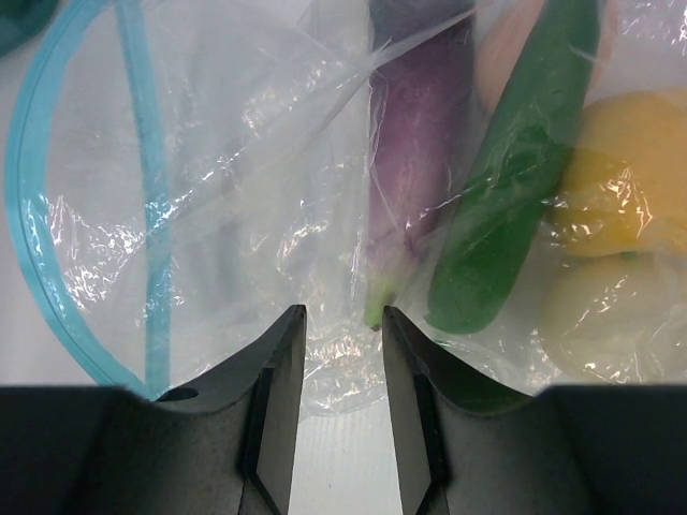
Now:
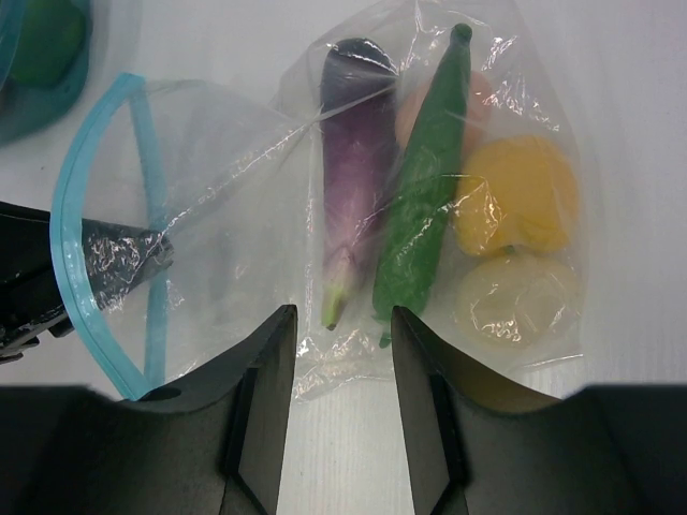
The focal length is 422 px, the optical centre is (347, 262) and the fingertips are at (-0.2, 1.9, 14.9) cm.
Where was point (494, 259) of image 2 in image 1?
[611, 265]
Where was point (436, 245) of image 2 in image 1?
[527, 238]
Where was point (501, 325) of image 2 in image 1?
[613, 364]
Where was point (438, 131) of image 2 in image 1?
[555, 78]
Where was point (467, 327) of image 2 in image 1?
[553, 354]
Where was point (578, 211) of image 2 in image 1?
out of view
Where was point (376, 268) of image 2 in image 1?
[437, 260]
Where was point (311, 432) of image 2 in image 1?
[344, 443]
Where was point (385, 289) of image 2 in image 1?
[447, 288]
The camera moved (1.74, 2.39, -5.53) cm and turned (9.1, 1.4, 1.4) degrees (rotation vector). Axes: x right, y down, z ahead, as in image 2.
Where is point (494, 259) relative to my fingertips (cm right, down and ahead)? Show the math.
In image 1: (611, 265)
Lens distortion: small
Corrected for the turn = (611, 265) rotated by (-9.1, -1.4, -1.4) degrees = (601, 326)
Disparity in x = 601 - 494 = 107 px
Pixels from centre = 601 - 347 = 254 px
Depth = (focal length × move right - pixels from centre × move ahead) / disparity = (422 × 1.74 - 254 × (-5.53)) / 107 = (734.28 - (-1404.62)) / 107 = 2138.9 / 107 = 20.0 cm
Right of the camera = (x - centre x) × depth / focal length = (494 - 347) × 20.0 / 422 = 7.0 cm
Down from the camera = (y - centre y) × depth / focal length = (259 - 262) × 20.0 / 422 = -0.1 cm
Offset = (right, down, depth) - fingertips = (7.0, -0.1, 20.0) - (-0.2, 1.9, 14.9) = (7.2, -2.0, 5.1) cm
Would the fingertips close on that exact spot? no
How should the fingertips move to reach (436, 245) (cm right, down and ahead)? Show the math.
In image 1: (527, 238)
Lens distortion: small
Corrected for the turn = (527, 238) rotated by (-9.1, -1.4, -1.4) degrees = (516, 301)
Disparity in x = 516 - 436 = 80 px
Pixels from centre = 516 - 347 = 169 px
Depth = (focal length × move right - pixels from centre × move ahead) / disparity = (422 × 1.74 - 169 × (-5.53)) / 80 = (734.28 - (-934.57)) / 80 = 1668.85 / 80 = 20.9 cm
Right of the camera = (x - centre x) × depth / focal length = (436 - 347) × 20.9 / 422 = 4.4 cm
Down from the camera = (y - centre y) × depth / focal length = (245 - 262) × 20.9 / 422 = -0.8 cm
Offset = (right, down, depth) - fingertips = (4.4, -0.8, 20.9) - (-0.2, 1.9, 14.9) = (4.6, -2.7, 6.0) cm
Would the fingertips close on that exact spot? no
